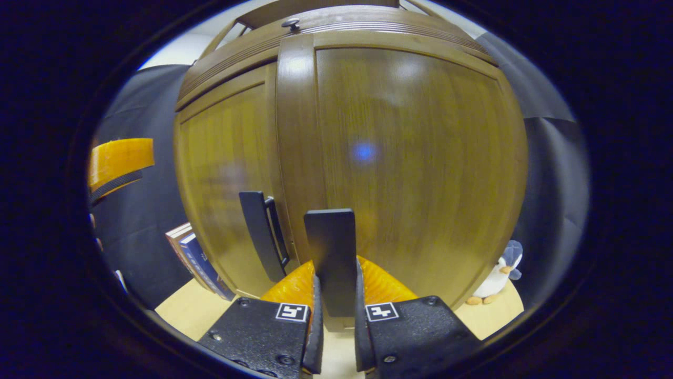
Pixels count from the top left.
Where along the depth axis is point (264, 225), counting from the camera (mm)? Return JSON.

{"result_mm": 160}

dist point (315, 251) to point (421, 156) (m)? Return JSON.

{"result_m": 0.136}

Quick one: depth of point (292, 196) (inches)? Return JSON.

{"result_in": 7.1}

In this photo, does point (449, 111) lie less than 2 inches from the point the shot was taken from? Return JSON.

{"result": false}

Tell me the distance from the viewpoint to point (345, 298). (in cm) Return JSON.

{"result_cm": 11.8}

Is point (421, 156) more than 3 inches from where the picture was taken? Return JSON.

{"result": true}

